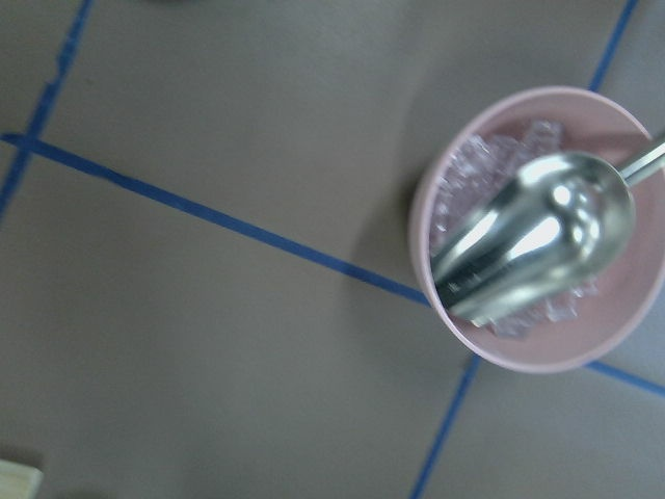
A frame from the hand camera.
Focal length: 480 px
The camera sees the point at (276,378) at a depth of 39.4 centimetres.
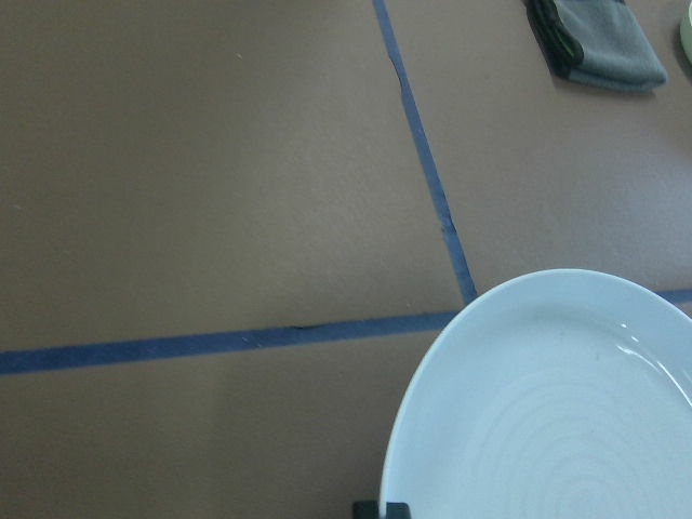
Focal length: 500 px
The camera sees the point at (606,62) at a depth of 41.9 centimetres.
